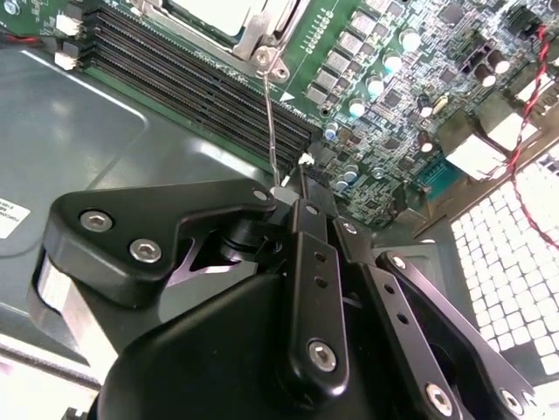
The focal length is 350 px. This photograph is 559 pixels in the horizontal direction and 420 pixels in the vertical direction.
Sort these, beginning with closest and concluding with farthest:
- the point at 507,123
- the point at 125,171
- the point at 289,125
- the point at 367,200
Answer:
the point at 507,123, the point at 125,171, the point at 289,125, the point at 367,200

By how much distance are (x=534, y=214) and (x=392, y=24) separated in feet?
0.35

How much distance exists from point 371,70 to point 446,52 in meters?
0.04

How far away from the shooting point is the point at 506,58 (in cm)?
16.2

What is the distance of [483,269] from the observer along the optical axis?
0.15 m

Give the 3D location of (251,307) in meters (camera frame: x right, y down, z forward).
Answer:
(-0.006, 0.022, 0.076)

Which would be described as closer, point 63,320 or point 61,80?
point 63,320

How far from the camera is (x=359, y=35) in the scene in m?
0.16

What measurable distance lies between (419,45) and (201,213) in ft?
0.46

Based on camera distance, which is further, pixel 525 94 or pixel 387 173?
pixel 387 173

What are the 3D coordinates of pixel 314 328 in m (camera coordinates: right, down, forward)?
(0.007, 0.024, 0.069)

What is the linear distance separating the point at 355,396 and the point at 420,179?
0.17m

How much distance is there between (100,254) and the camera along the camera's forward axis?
6.7cm

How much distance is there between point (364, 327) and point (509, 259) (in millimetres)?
95

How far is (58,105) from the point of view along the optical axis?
7.38 inches

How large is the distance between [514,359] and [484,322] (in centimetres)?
1.9

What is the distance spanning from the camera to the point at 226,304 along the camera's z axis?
0.243ft

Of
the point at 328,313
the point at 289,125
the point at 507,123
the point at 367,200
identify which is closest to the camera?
the point at 328,313

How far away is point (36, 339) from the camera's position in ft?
0.36

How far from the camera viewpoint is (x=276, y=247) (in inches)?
4.47

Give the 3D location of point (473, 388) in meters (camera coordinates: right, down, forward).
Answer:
(0.048, 0.044, 0.084)

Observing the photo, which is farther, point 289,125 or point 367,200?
point 367,200

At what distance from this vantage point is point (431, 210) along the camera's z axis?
204mm
